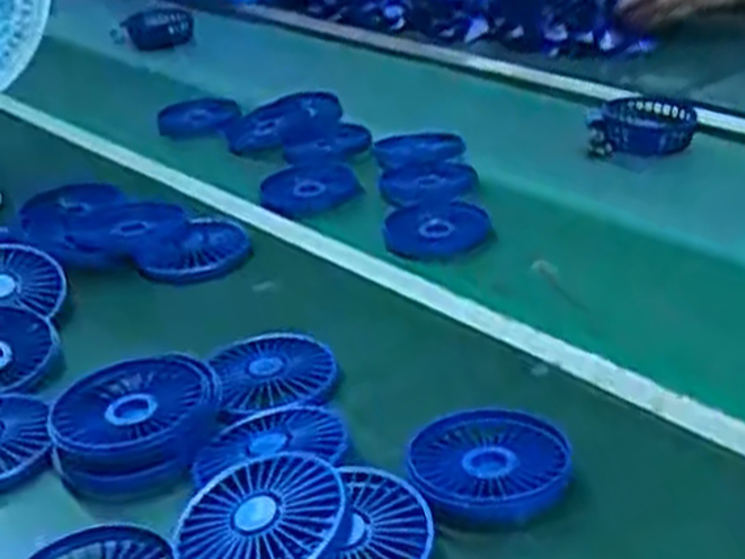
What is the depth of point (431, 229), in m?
0.83
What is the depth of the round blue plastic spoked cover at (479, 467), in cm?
54.4
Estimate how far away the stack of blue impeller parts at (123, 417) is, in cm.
57.8
